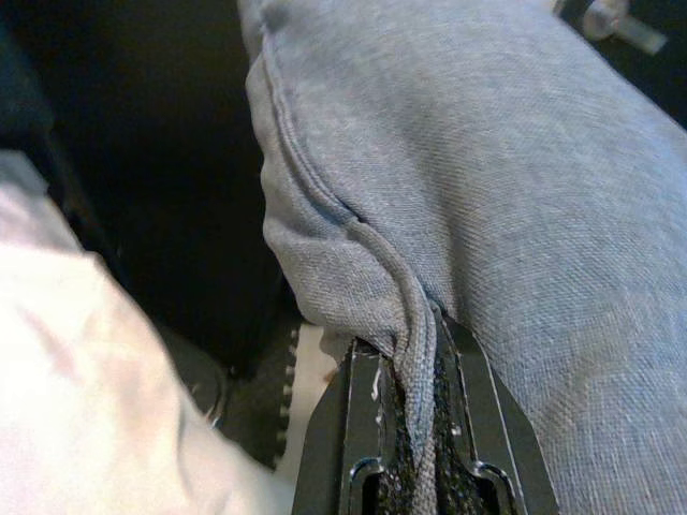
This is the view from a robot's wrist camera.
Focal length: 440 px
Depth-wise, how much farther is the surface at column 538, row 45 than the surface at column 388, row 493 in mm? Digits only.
84
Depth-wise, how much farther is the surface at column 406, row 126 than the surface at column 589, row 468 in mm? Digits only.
51
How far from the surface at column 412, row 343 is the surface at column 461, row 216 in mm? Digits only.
42
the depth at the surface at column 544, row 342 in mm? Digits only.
97
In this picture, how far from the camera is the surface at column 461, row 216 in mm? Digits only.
113
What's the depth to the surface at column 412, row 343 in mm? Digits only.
86
